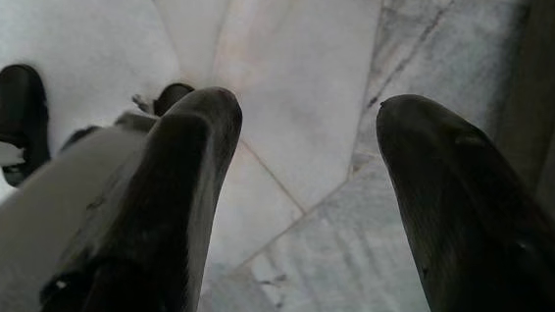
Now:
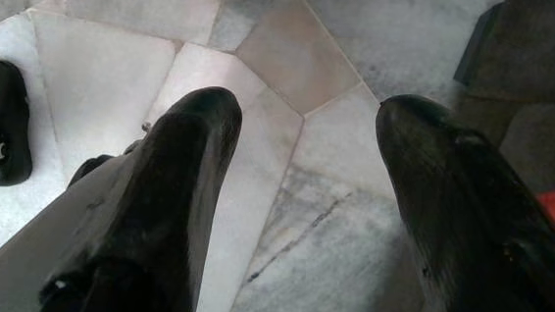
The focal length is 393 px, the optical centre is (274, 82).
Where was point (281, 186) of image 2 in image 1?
[383, 5]
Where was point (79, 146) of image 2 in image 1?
[178, 1]
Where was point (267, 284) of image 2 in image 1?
hidden
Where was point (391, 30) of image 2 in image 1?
out of view
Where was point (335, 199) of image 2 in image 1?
[439, 9]
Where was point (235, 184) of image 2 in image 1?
[338, 12]
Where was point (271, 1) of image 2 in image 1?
out of view
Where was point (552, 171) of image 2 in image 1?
out of view
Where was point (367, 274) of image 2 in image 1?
[484, 79]
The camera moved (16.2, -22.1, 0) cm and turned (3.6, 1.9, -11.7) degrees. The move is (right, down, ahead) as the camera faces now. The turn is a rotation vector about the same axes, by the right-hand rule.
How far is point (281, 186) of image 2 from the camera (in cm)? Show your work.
Match in image 1: (383, 5)
Lens distortion: small
Without the rotation = (383, 5) rotated by (-3.6, -1.9, 11.7) degrees = (379, 53)
Disparity in y = 53 - 186 = -133 px
Pixels from centre = 53 - 82 = -29 px
Depth = (focal length * move down - pixels from centre * move ahead) / disparity = (393 * (-22.1) - (-29) * 0) / (-133) = (-8685.3 - 0) / (-133) = -8685.3 / (-133) = 65.3 cm
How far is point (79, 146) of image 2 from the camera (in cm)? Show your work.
Match in image 1: (178, 1)
Lens distortion: small
Without the rotation = (178, 1) rotated by (-3.6, -1.9, 11.7) degrees = (181, 7)
Disparity in y = 7 - 146 = -139 px
Pixels from centre = 7 - 82 = -75 px
Depth = (focal length * move down - pixels from centre * move ahead) / disparity = (393 * (-22.1) - (-75) * 0) / (-139) = (-8685.3 - 0) / (-139) = -8685.3 / (-139) = 62.5 cm
